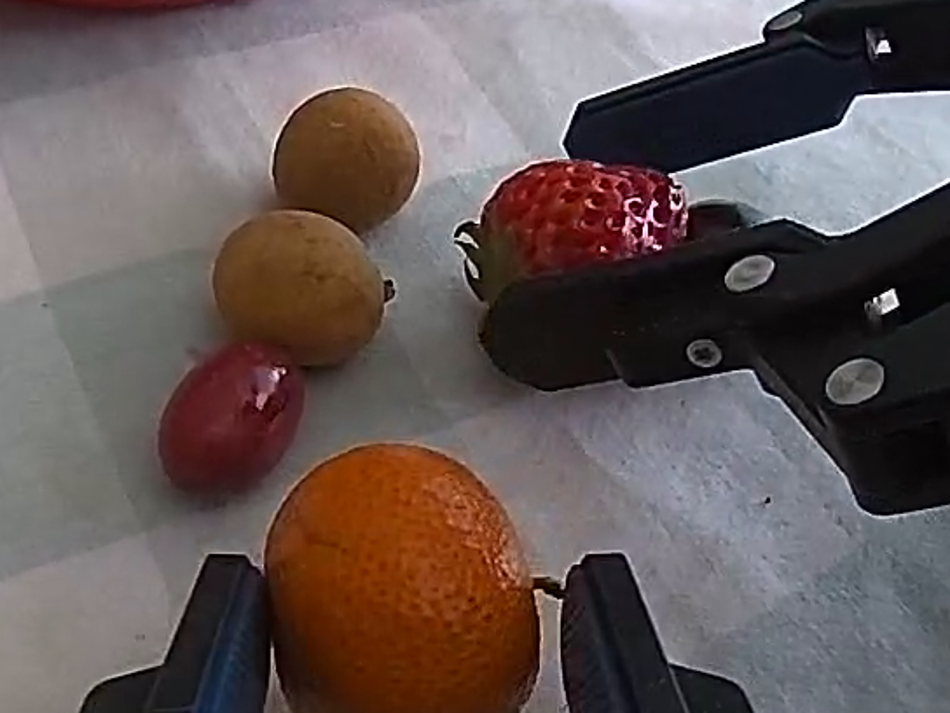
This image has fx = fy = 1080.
Operator: In a left-right mirrored copy of the photo, which side of the strawberry at [556, 215] is the orange at [402, 579] on, right or left?
Robot: right
Operator: Which of the strawberry at [556, 215] or the orange at [402, 579] would a ball rolled straight from the camera at constant speed take longer to hit, if aimed at each in turn?
Robot: the strawberry
Operator: If you flipped this picture across its horizontal axis, on which side of the orange at [402, 579] would the tomato at [236, 404] be: left or right?
Robot: left
Operator: Is it true or false that the strawberry at [556, 215] lies on the side of the tomato at [236, 404] opposite the left?
Robot: true
